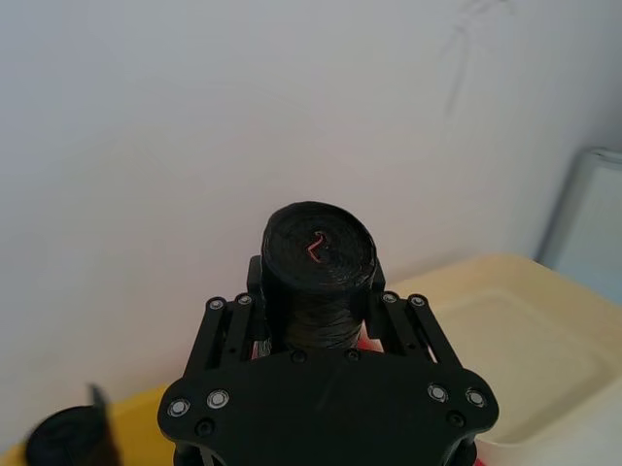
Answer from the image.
- deeper of the spot at (295,388) and the spot at (469,301): the spot at (469,301)
- the spot at (485,407) or the spot at (450,46) farther away: the spot at (450,46)
- depth reading for the spot at (206,447): 8.7 centimeters
- deeper object, the spot at (63,190) vs the spot at (596,175): the spot at (596,175)
- the spot at (206,447) distance from the spot at (485,407): 7.0 centimeters
